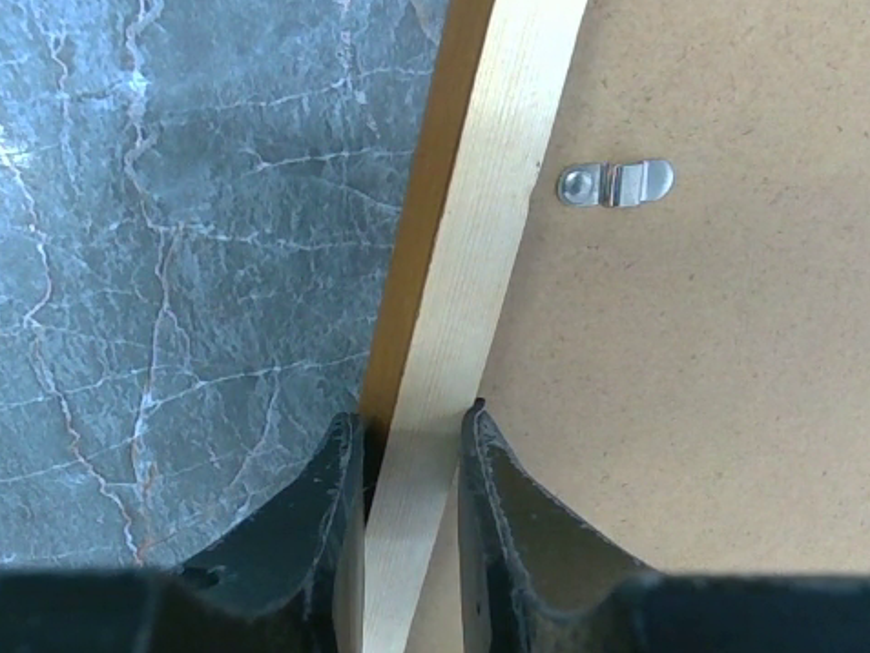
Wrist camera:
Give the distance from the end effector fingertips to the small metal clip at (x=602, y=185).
56mm
